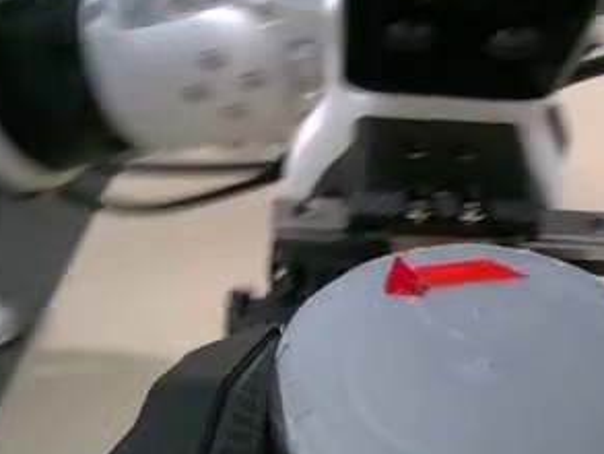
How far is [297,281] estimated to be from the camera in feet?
0.526

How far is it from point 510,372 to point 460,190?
0.084 meters

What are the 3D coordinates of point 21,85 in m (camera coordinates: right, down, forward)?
(-0.087, -0.044, 0.272)

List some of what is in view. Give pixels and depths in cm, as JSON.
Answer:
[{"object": "lid", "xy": [483, 419], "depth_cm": 8.0}]

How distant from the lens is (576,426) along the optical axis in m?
0.079

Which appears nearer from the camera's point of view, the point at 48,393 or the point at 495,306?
the point at 495,306

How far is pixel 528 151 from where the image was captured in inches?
6.64

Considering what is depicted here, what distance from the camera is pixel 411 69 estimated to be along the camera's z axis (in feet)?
0.499

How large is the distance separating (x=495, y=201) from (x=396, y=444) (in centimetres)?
9.4

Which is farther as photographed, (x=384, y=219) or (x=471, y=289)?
(x=384, y=219)

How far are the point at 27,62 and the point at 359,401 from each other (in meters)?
0.218

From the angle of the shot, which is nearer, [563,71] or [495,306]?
[495,306]

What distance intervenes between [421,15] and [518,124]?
0.139 ft

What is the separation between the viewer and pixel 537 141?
0.559ft

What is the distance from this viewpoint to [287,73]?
0.252 m

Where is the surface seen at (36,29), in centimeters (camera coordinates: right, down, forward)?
(-8.1, -6.0, 26.9)

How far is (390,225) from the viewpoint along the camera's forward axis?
0.519 ft

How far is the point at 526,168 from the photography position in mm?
168
